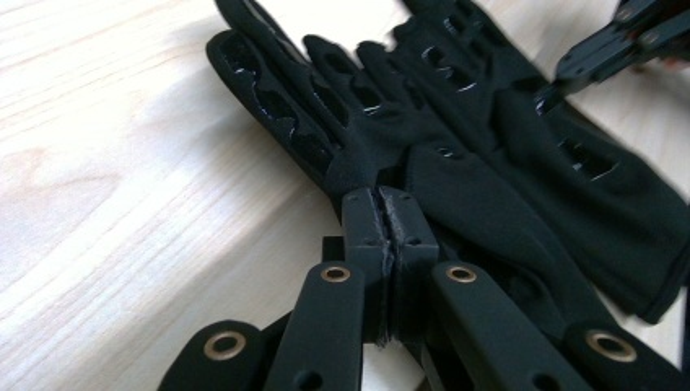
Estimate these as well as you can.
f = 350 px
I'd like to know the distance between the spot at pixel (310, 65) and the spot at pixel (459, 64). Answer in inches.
3.7 in

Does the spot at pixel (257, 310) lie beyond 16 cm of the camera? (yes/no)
No

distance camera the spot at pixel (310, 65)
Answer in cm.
15.5 cm

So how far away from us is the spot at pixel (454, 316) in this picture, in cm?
6.1 cm

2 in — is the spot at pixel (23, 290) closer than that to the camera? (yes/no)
No

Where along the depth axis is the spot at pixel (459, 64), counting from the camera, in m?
0.201 m

